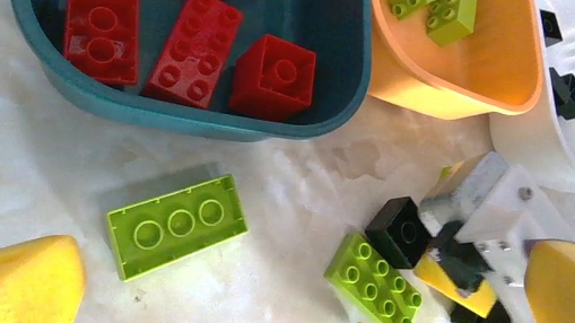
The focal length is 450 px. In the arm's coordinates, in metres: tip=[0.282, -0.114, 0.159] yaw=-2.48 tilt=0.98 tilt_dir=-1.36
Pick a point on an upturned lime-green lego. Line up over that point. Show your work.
Upturned lime-green lego: at (176, 223)
Going straight down, the gripper lands at: (140, 269)
Offset right in the picture ≈ 0.015 m
Offset up in the picture ≈ 0.021 m
Picture right, in the arm's axes = (cos(yaw), sin(yaw)) = (cos(-2.48), sin(-2.48)) = (-0.789, -0.614)
Picture up, in the arm's axes = (-sin(yaw), cos(yaw)) = (0.614, -0.789)
Move = offset right × picture right + offset up × picture up = 0.015 × (-0.789, -0.614) + 0.021 × (0.614, -0.789) = (0.001, -0.026) m
New position = tip + move = (0.282, -0.114) + (0.001, -0.026) = (0.283, -0.140) m
Length of the move = √(0.001² + (-0.026)²) = 0.026 m
Lined up before moving (within 0.02 m)? 0.026 ≥ 0.02, so no
